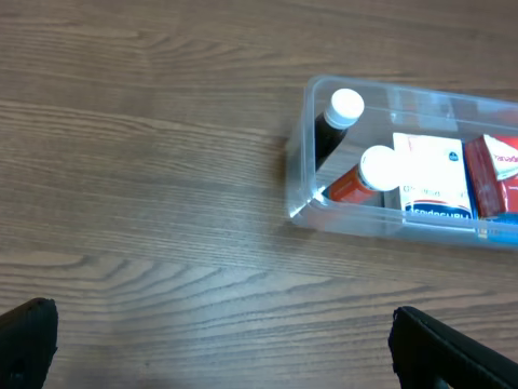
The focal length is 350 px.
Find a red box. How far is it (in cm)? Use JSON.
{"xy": [515, 188], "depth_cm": 34.8}
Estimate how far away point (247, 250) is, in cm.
36.5
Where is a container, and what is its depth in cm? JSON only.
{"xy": [407, 109], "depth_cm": 35.9}
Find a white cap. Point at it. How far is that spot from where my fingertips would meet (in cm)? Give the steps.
Where the fingertips would meet: at (219, 319), depth ~ 9.5 cm
White cap: at (344, 109), depth ~ 29.7 cm
Forward = object depth - fingertip depth = 29.7 - 9.5 = 20.2 cm
Right of the fingertips ~ 10.5 cm
Down from the fingertips ~ -10.6 cm
Total distance = sqrt(forward**2 + right**2 + down**2) = sqrt(20.2**2 + 10.5**2 + (-10.6)**2) = 25.1 cm
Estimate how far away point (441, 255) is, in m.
0.39
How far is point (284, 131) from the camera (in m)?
0.42
